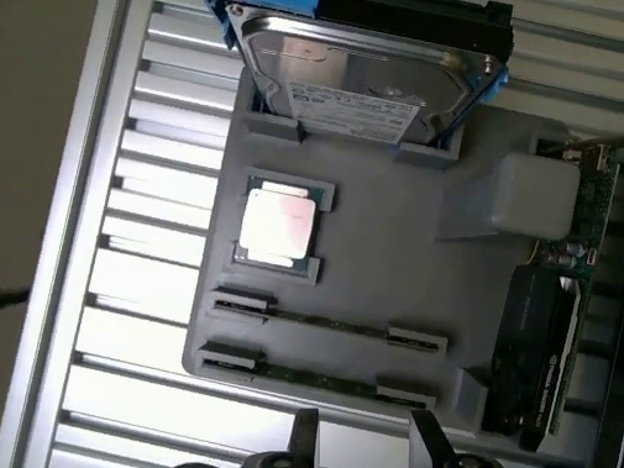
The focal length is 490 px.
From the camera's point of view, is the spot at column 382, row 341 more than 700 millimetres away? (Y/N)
N
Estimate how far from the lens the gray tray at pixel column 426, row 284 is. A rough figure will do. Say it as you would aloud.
three hundred eight millimetres
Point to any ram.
column 329, row 322
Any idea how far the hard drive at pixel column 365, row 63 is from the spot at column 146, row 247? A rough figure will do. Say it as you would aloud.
two hundred eight millimetres
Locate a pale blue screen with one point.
not visible
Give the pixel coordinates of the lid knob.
can't see any lid knob
